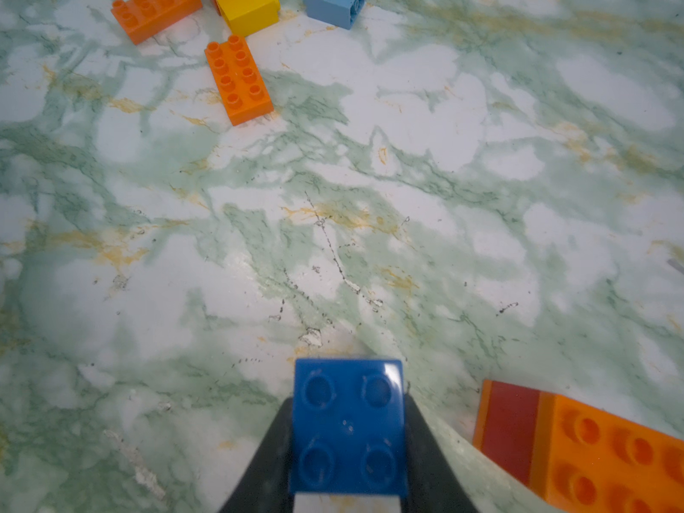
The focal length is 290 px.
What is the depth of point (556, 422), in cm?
10.0
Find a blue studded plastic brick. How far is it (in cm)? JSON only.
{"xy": [349, 401], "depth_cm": 8.2}
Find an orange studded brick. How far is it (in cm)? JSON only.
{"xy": [243, 93], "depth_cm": 20.5}
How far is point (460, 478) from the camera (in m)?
0.143
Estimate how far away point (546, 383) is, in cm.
15.5
